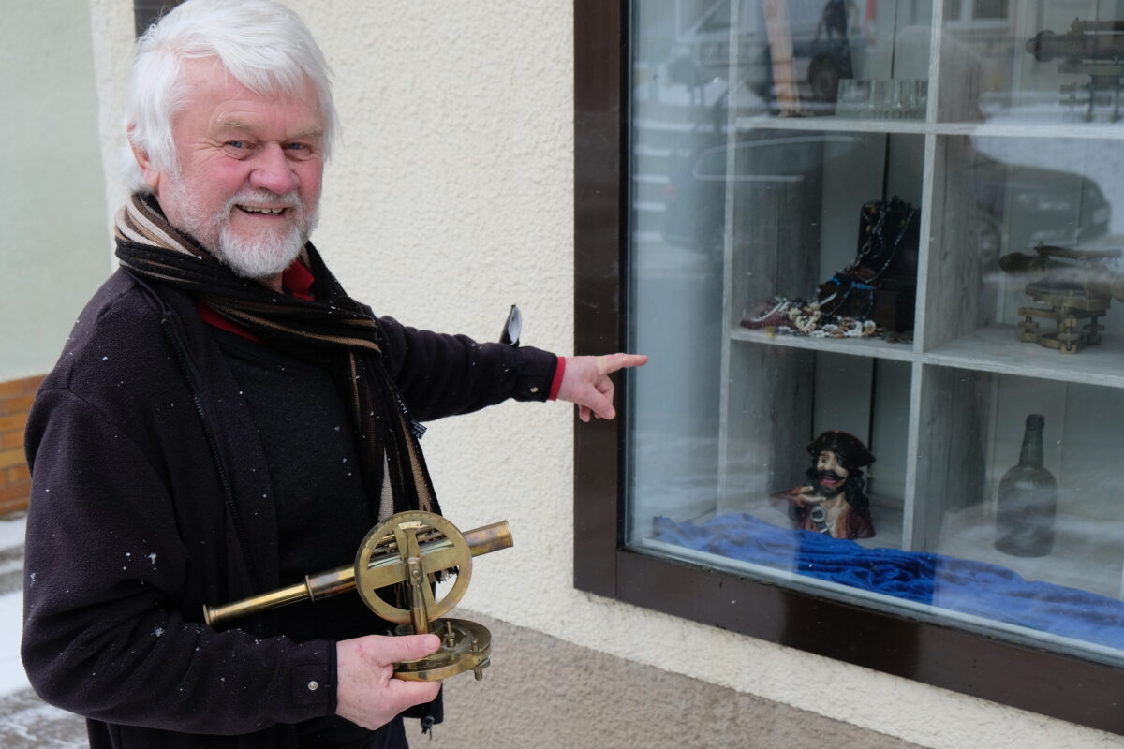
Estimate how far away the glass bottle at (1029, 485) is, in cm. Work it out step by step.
Edges: (1033, 413), (1023, 557)
Physical span ≈ 23.8 cm
Apparent span = √((1033 - 1023)² + (557 - 413)²) = 144 px
Focal length ≈ 1400 px
Depth = focal length × physical span / apparent span = 1400 × 23.8 / 144 = 231.4 cm
